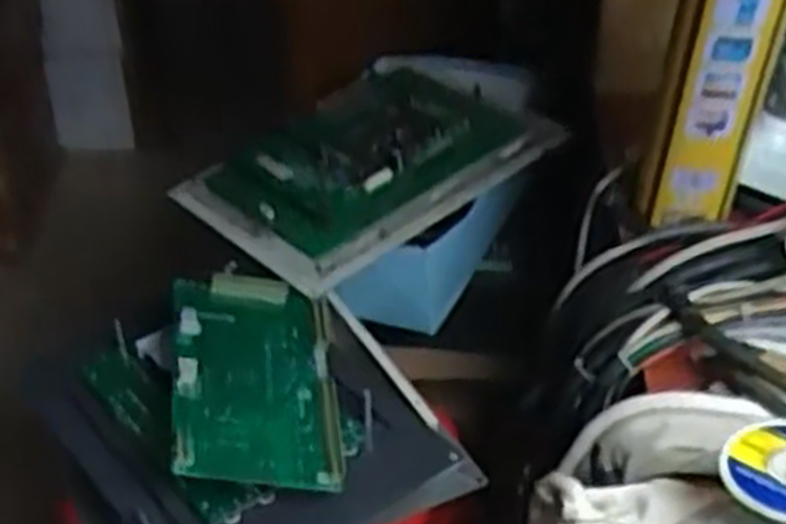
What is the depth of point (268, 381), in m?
0.781
